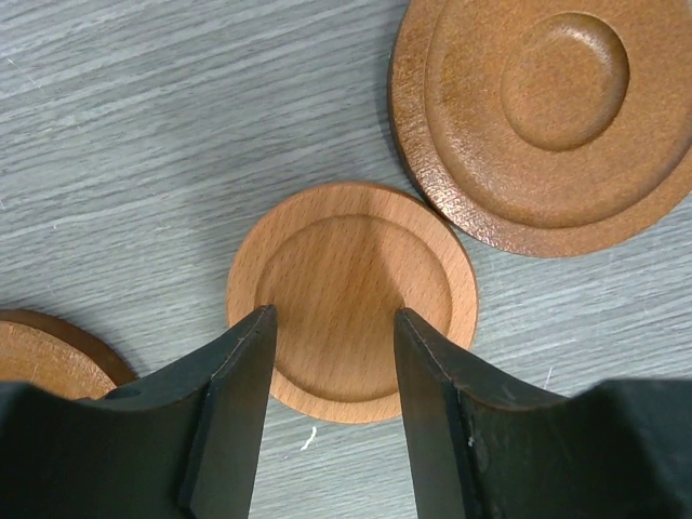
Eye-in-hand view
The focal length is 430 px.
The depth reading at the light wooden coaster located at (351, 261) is 15 cm.
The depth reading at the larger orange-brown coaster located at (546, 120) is 14 cm.
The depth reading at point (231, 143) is 14 cm.
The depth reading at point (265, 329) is 13 cm.
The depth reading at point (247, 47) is 14 cm.
